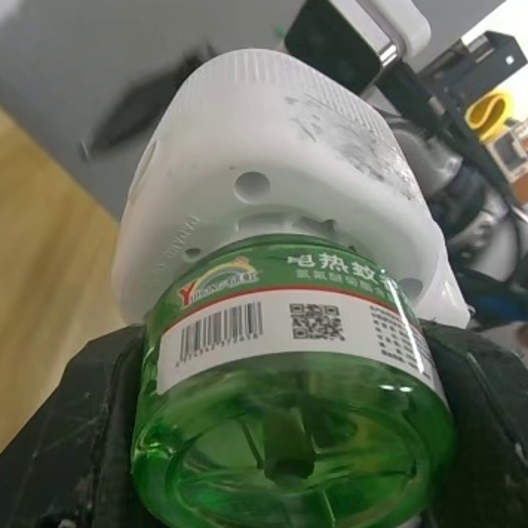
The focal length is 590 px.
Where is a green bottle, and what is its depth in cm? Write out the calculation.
Pixel: (294, 430)
Endpoints: (143, 379), (447, 409)
Apparent span = √((447 − 143)² + (409 − 379)²) = 305 px
Actual span ≈ 3.6 cm
Depth = focal length × actual span ÷ apparent span = 590 × 3.6 ÷ 305 = 7.0 cm
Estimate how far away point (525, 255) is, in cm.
31.4
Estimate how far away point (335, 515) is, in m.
0.079
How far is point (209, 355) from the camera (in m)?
0.066
